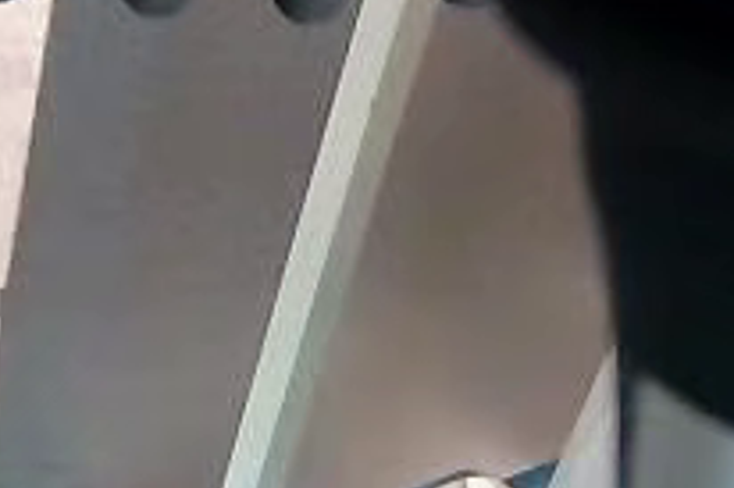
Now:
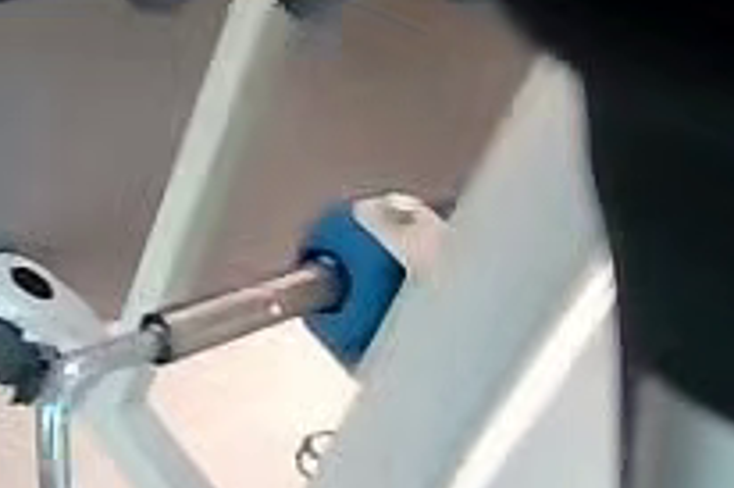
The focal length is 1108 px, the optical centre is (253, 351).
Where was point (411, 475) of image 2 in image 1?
out of view
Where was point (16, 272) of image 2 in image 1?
out of view
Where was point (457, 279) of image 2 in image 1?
out of view
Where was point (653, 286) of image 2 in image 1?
on the gripper
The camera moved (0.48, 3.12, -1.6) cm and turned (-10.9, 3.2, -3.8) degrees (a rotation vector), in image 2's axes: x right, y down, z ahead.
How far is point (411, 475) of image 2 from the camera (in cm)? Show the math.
Match in image 1: out of view, so can't triangulate
Estimated depth ~ 36.6 cm
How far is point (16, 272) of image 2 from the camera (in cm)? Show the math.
Match in image 1: out of view, so can't triangulate
Estimated depth ~ 83.3 cm
